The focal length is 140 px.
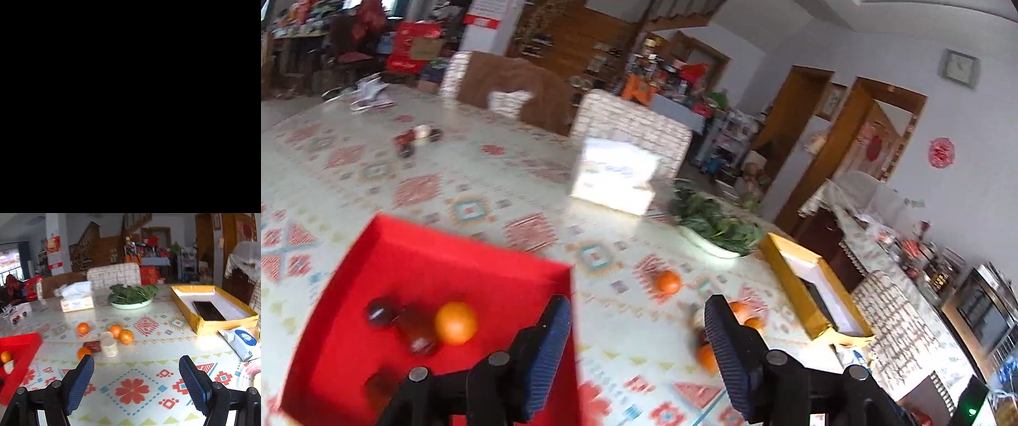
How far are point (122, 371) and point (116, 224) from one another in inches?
211.53

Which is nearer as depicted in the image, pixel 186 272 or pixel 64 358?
pixel 64 358

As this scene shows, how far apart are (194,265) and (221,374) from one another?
13.342 feet

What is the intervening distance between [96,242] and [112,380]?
482.5 centimetres

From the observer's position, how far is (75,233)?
14.513ft

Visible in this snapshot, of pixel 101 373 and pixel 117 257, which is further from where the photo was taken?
pixel 117 257

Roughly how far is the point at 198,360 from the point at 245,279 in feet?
4.968

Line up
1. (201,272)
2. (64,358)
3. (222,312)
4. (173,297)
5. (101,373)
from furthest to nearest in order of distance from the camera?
(201,272)
(173,297)
(222,312)
(64,358)
(101,373)

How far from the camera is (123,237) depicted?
9.690 feet

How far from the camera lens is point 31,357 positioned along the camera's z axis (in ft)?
0.914

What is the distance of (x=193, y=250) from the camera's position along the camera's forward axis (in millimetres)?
3279

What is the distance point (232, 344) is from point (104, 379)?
0.931 feet

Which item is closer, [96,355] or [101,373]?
[101,373]

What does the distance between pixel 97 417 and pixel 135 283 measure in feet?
3.146

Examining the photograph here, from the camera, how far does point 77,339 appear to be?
1.158 feet

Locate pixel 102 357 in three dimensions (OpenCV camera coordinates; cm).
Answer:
(-6.1, 8.2, 28.0)

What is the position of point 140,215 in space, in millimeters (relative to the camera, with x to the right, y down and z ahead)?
(307, -3709, 3839)

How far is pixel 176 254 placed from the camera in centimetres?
365.4

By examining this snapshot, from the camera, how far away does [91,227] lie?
3882 mm

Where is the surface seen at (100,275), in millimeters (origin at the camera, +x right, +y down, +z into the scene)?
(-231, -331, 989)

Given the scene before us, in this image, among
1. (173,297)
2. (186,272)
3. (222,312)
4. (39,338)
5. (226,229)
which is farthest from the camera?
(186,272)

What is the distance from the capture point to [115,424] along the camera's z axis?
0.149 meters

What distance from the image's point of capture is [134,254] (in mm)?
2624
